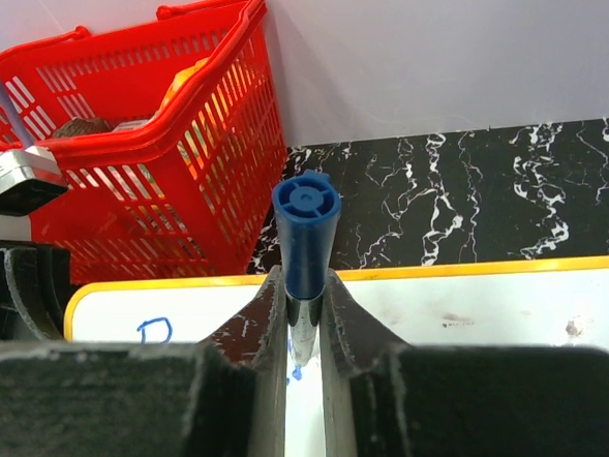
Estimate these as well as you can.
does pixel 59,237 sit further than 300 mm away from the lens
Answer yes or no.
yes
Pixel 99,14 is it farther from camera than pixel 433,279? Answer yes or no.
yes
From the camera, how far is pixel 407,230?
~487 mm
Estimate how far from the lens pixel 554,61 is.
~495 mm
Is pixel 351,290 set back farther from the camera than pixel 472,42? Answer yes or no.
no
